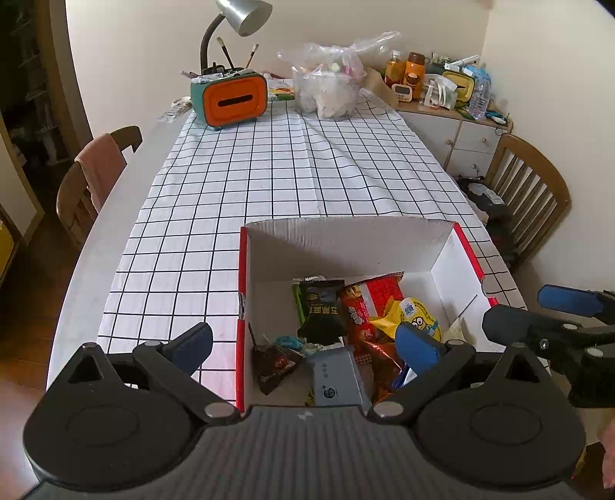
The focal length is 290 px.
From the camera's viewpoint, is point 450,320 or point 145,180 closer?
point 450,320

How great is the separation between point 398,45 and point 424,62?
0.144 metres

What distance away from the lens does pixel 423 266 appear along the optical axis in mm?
414

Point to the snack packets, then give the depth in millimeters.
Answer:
(365, 312), 342 millimeters

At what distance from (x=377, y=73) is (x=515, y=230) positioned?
850 mm

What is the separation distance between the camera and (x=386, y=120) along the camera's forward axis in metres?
0.817

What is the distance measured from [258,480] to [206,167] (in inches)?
25.08

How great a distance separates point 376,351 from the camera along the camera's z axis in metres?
0.301

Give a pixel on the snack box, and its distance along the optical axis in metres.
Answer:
(346, 246), 0.371 metres

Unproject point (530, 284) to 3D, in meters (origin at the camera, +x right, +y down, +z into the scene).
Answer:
(0.915, 0.115, 0.902)

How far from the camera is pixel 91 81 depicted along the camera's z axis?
0.802m

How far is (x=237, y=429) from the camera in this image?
0.173 ft

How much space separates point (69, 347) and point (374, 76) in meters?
1.222

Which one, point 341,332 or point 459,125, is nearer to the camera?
point 341,332

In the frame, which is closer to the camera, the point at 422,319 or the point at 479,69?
the point at 422,319

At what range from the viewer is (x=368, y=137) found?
2.371ft

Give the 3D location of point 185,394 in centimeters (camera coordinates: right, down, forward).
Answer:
(-3.0, 3.5, 6.3)

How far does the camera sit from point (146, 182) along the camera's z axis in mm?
558

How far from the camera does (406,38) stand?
2.985 ft
